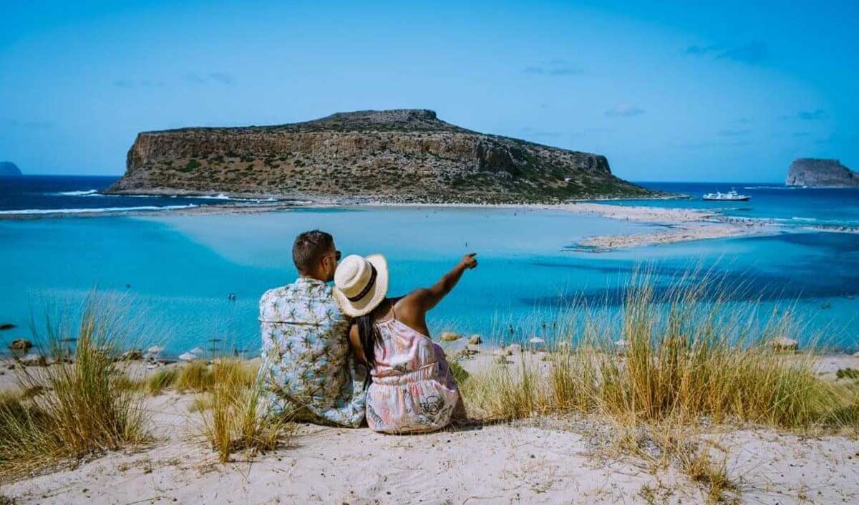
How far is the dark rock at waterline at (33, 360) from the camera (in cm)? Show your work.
Edge pixels: (18, 361), (47, 361)
Physical span ≈ 33.3 cm
Span in the image = 47 − 18 = 29 px
Focal length ≈ 630 px
Depth = focal length × physical span ÷ span in the image = 630 × 33.3 ÷ 29 = 723.4 cm
